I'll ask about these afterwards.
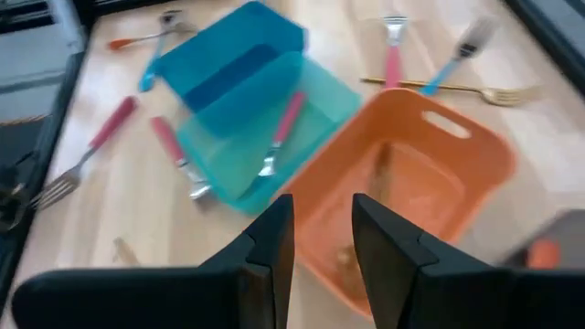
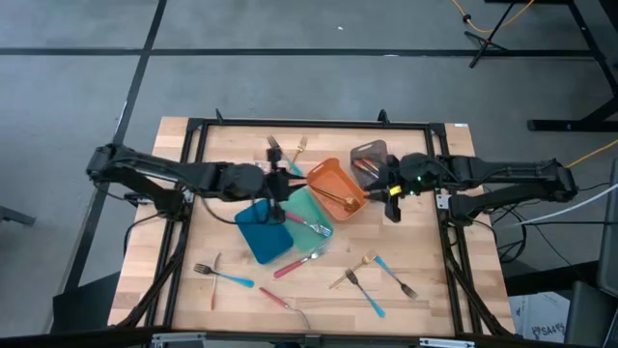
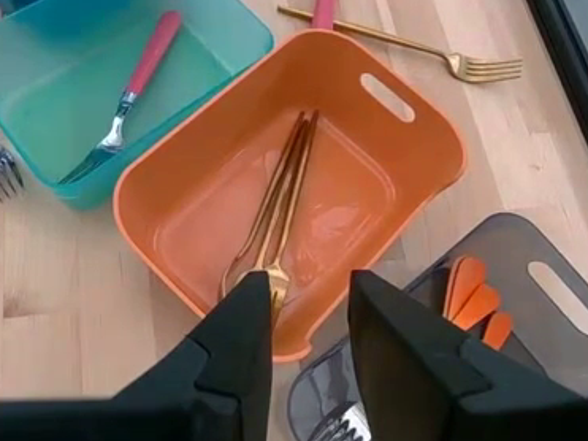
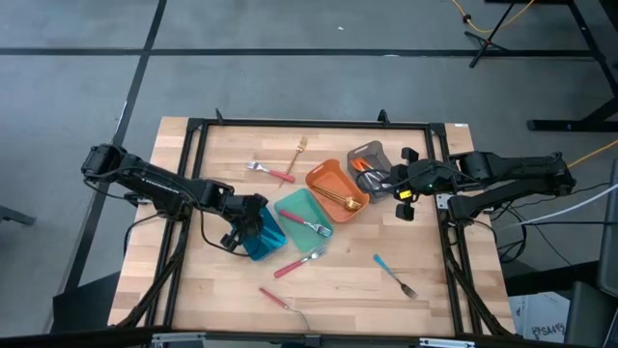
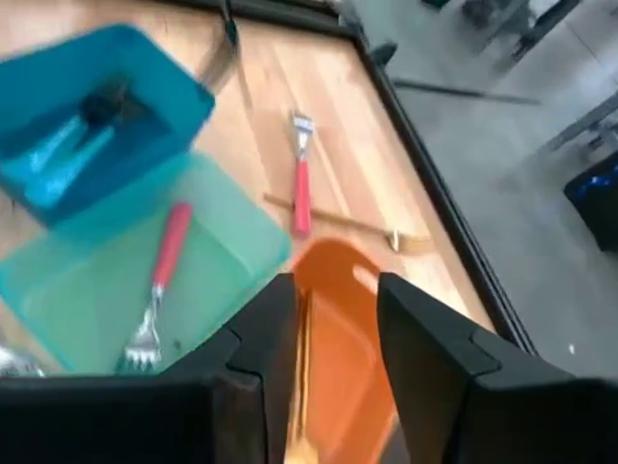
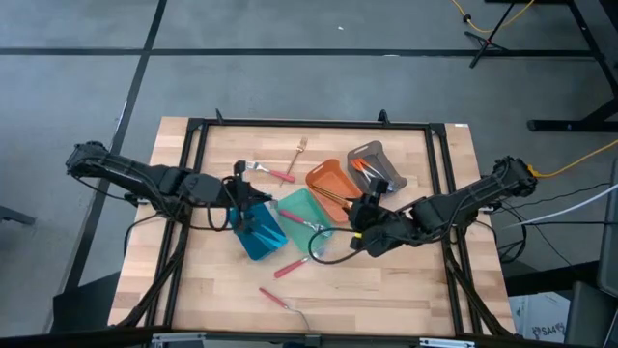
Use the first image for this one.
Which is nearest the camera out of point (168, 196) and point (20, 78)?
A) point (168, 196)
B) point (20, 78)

A

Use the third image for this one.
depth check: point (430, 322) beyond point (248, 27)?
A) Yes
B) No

B

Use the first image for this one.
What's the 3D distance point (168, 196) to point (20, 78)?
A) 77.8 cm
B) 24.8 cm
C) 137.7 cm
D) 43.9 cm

D

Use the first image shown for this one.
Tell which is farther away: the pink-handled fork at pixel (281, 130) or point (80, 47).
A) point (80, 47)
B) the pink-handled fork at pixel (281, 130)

A

